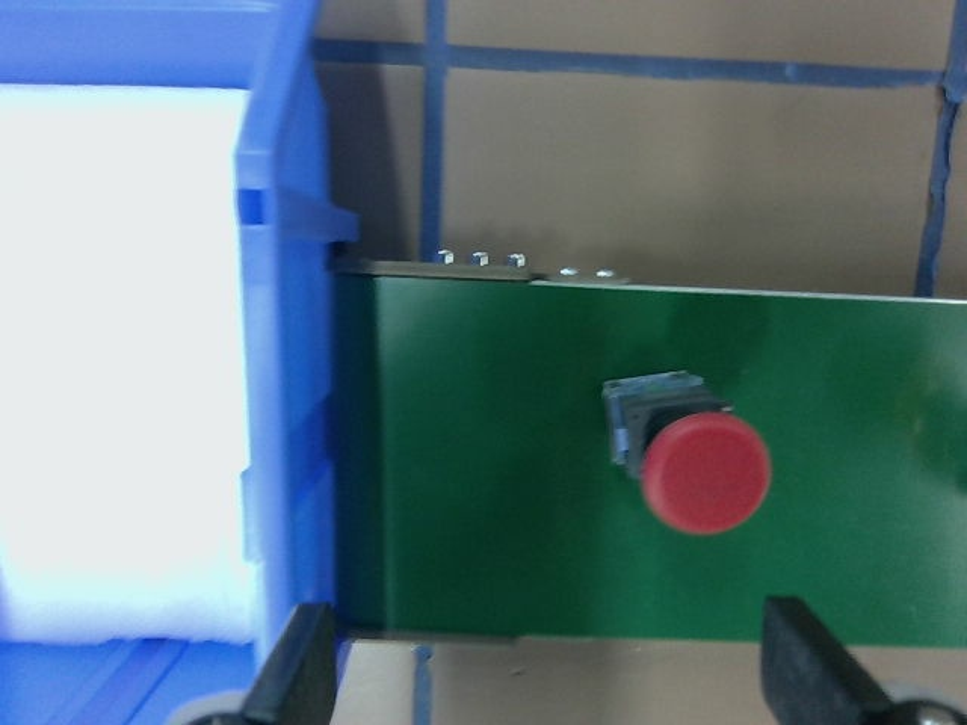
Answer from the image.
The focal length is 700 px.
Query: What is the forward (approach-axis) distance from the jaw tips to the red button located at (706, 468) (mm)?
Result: I'd say 69 millimetres.
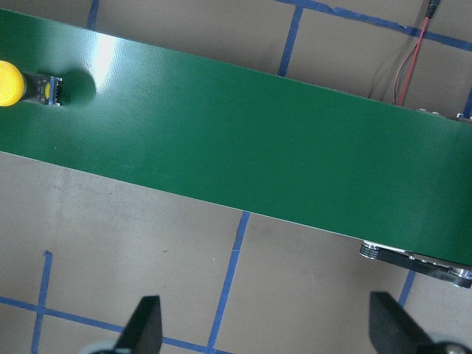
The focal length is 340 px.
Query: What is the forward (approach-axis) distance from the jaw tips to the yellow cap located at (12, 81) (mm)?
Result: I'd say 157 millimetres.
